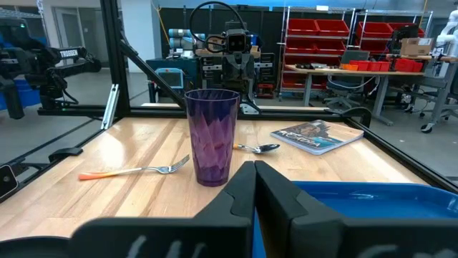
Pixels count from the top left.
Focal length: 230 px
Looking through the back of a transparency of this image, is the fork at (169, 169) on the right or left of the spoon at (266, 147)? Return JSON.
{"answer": "right"}
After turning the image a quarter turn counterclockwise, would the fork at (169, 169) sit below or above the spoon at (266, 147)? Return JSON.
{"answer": "below"}
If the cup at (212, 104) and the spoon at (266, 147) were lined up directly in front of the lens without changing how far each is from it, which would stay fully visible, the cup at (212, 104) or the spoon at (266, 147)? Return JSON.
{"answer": "the cup"}
